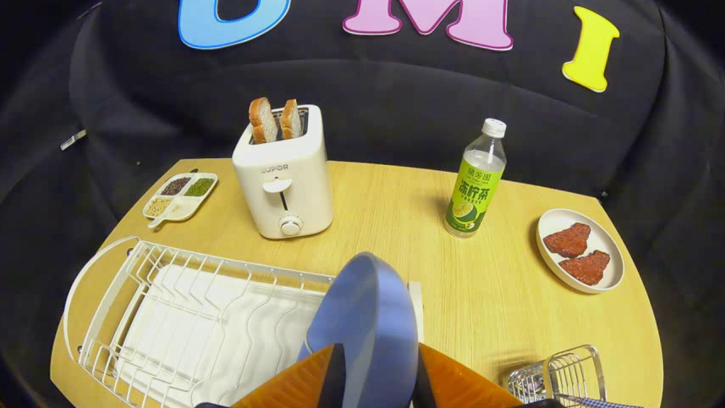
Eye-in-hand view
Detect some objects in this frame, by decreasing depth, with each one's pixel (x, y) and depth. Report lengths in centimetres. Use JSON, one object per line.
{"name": "white bowl", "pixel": [553, 220], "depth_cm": 45.1}
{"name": "white divided dish", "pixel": [182, 207], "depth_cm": 43.7}
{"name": "bread slice", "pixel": [265, 129], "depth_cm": 33.3}
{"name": "bread slice", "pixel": [290, 120], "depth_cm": 33.0}
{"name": "green labeled bottle", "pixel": [484, 161], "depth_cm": 32.8}
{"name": "white toaster", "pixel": [285, 184], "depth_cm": 31.5}

